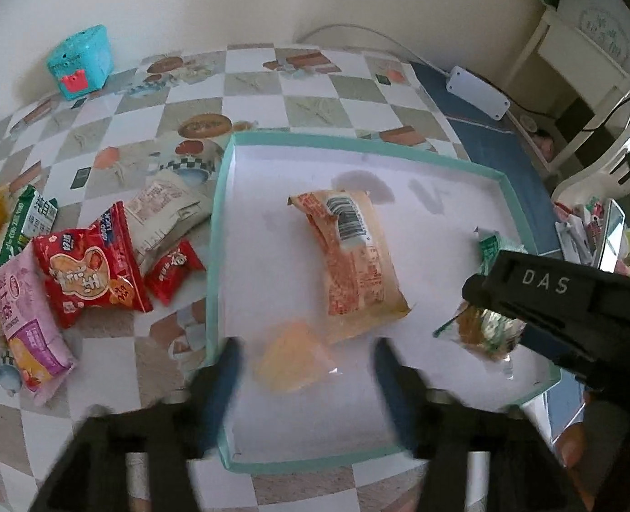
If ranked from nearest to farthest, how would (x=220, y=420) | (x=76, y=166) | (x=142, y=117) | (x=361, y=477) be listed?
(x=220, y=420)
(x=361, y=477)
(x=76, y=166)
(x=142, y=117)

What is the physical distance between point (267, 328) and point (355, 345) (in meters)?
0.06

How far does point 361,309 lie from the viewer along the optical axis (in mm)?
159

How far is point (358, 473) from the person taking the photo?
143mm

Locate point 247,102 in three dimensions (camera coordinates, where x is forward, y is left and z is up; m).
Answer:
(0.261, 0.071, 0.165)

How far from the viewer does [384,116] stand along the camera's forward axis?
291 millimetres

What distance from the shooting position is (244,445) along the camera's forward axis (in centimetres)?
13.8

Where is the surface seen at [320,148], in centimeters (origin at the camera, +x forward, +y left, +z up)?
(22.4, -0.5, 9.1)

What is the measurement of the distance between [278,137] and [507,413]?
0.733 ft

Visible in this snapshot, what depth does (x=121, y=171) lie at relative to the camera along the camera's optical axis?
0.20 m

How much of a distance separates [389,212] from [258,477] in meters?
0.22

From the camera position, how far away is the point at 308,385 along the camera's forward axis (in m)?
0.16

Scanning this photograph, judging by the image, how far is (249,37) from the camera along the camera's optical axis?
31.8 centimetres

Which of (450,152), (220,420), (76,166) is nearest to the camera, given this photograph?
(220,420)

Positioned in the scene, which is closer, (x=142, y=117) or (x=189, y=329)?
(x=189, y=329)

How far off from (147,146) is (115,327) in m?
0.17

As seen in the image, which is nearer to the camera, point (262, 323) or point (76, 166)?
point (262, 323)

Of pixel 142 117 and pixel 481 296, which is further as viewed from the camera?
pixel 142 117

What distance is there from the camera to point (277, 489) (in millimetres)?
130

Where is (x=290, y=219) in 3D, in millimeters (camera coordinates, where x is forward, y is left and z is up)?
(207, 18, 27)

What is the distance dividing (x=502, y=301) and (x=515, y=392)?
178 millimetres

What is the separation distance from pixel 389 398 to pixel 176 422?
7.0cm

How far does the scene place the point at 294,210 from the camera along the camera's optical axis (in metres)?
0.21
